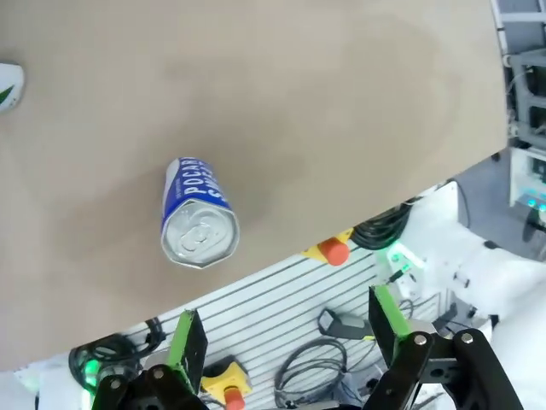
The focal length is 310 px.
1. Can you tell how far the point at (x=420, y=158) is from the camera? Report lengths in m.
approximately 0.410 m
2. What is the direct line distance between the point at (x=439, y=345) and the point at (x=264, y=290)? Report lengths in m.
approximately 0.480 m
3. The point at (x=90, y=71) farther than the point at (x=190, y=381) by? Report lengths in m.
approximately 0.141 m
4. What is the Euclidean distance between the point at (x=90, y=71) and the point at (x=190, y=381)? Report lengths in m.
approximately 0.294 m
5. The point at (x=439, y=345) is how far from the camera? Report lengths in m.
approximately 0.091 m
